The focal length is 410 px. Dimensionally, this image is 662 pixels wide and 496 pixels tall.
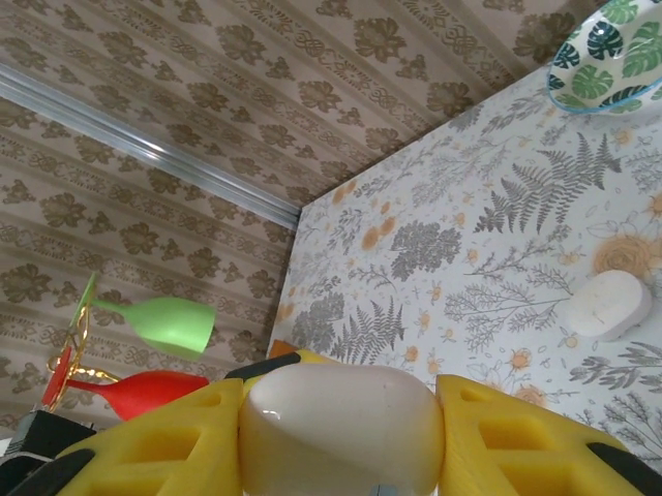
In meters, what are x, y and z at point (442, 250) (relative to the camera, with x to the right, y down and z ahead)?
(0.135, 0.004, 0.506)

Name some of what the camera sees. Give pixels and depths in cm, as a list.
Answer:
- white charging case (336, 413): 7.8 cm

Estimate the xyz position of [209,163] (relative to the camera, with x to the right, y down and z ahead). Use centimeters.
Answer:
(-26.9, -18.1, 86.9)

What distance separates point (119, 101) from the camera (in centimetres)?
73.0

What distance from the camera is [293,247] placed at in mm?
889

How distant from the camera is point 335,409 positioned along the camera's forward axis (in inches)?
3.10

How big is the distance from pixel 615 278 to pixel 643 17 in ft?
0.805

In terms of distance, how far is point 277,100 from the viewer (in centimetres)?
65.6

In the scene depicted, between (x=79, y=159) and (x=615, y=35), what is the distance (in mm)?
841

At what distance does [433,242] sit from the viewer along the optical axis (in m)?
0.524

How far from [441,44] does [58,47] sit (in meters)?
0.588

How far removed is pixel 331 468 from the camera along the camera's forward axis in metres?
0.076

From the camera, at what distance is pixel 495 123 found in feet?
1.675

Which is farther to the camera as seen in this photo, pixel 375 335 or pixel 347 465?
pixel 375 335

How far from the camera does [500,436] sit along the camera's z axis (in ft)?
0.213

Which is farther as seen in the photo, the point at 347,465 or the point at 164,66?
the point at 164,66

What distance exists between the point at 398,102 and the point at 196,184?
0.487m

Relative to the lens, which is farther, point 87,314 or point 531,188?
point 87,314
